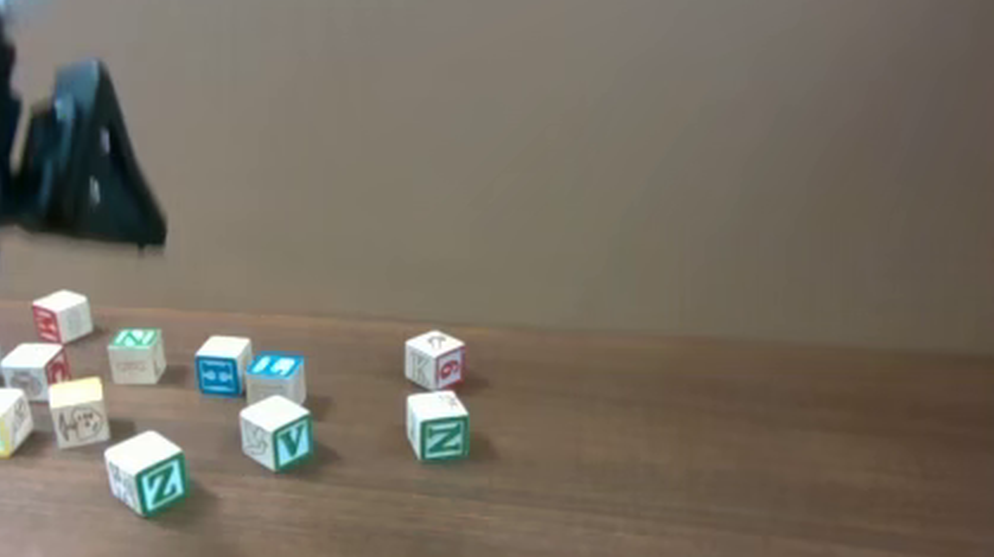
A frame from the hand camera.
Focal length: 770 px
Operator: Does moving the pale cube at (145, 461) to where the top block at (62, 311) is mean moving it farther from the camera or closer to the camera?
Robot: farther
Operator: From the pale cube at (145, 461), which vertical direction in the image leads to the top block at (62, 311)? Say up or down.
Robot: up
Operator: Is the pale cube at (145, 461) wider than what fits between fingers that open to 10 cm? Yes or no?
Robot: No.
